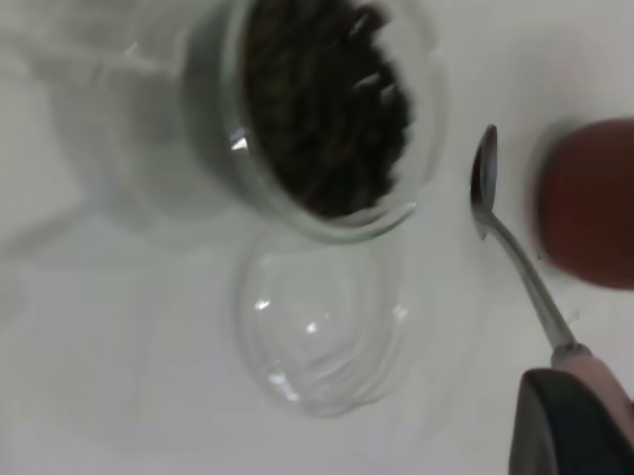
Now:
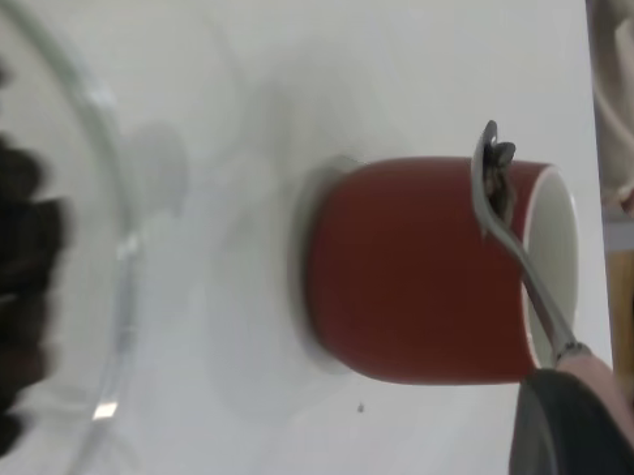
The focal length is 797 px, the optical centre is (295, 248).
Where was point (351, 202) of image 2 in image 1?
[577, 148]
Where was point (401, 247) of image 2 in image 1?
[613, 178]
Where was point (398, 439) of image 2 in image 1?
[609, 354]
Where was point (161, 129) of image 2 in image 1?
[441, 85]
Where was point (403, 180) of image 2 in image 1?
[621, 132]
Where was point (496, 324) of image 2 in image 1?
out of view
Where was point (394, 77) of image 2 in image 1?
[627, 61]
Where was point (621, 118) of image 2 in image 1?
out of view
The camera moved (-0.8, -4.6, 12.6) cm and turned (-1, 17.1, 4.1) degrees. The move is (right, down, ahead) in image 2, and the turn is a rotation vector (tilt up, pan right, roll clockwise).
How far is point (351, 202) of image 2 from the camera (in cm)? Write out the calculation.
Same point in image 1: (577, 148)
Lens distortion: small
Corrected for the turn = (577, 148) rotated by (1, -17.1, -4.1) degrees = (321, 129)
Parallax in y = 129 − 202 = -73 px
Pixels from centre = 129 − 248 = -119 px
Depth = (focal length × move down − pixels from centre × move ahead) ÷ parallax = (797 × (-4.6) − (-119) × 12.6) ÷ (-73) = (-3666.2 − (-1499.4)) ÷ (-73) = -2166.8 ÷ (-73) = 29.7 cm
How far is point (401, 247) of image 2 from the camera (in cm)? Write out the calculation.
Same point in image 1: (613, 178)
Lens distortion: small
Corrected for the turn = (613, 178) rotated by (1, -17.1, -4.1) degrees = (355, 156)
Parallax in y = 156 − 247 = -91 px
Pixels from centre = 156 − 248 = -92 px
Depth = (focal length × move down − pixels from centre × move ahead) ÷ parallax = (797 × (-4.6) − (-92) × 12.6) ÷ (-91) = (-3666.2 − (-1159.2)) ÷ (-91) = -2507 ÷ (-91) = 27.5 cm
